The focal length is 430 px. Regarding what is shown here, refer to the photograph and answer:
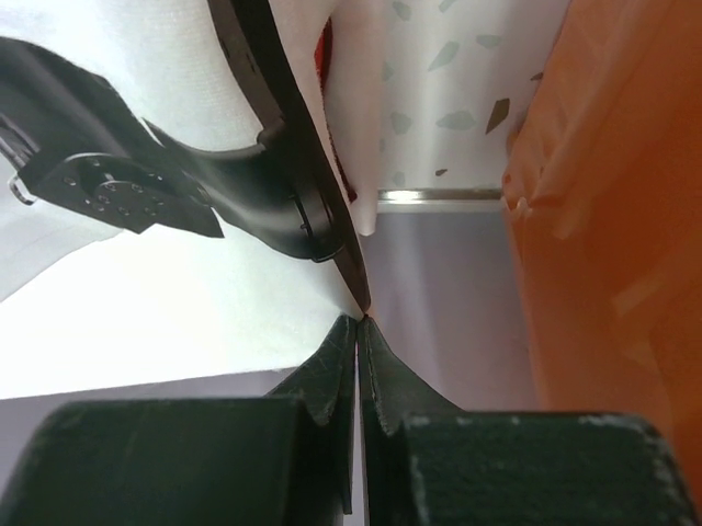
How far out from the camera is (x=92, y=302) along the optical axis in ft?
0.49

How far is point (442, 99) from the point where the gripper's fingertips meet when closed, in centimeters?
11.1

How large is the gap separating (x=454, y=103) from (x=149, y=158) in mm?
139

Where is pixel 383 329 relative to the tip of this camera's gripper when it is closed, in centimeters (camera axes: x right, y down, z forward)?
(1.5, 1.5, 9.3)

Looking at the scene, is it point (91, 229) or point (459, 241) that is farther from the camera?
point (459, 241)

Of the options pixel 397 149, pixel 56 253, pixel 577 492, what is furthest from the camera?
pixel 397 149

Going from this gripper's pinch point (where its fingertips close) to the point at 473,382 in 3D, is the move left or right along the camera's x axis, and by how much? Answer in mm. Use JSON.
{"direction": "right", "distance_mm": 60}

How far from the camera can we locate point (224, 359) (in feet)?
0.53

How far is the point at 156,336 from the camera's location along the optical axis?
0.16 meters

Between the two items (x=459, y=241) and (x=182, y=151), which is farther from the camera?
(x=459, y=241)

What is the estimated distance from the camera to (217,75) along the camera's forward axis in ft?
0.22

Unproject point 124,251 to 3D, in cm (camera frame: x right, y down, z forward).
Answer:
(-7.3, -0.6, 13.3)

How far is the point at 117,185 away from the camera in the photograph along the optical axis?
114 mm

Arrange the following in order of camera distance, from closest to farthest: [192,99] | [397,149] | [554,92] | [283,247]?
[192,99], [283,247], [554,92], [397,149]

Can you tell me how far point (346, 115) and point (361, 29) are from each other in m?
0.03

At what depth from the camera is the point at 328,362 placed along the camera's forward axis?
0.10 meters

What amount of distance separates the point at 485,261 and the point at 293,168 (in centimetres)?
19.6

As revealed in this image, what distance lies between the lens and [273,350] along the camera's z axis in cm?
15.4

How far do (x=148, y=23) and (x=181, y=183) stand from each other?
0.05 m

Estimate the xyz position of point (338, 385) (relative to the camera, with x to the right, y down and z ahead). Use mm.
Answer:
(-4, 22, 84)

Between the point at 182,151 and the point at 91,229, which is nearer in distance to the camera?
the point at 182,151

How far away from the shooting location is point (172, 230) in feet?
0.41

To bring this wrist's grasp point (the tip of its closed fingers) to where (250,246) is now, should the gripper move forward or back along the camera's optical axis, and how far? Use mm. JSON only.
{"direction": "back", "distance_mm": 30}

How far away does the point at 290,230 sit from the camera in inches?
3.98

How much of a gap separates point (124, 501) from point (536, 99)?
20.3cm

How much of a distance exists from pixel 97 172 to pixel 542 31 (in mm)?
167

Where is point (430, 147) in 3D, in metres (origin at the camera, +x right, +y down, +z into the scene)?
(0.035, -0.061, 0.213)
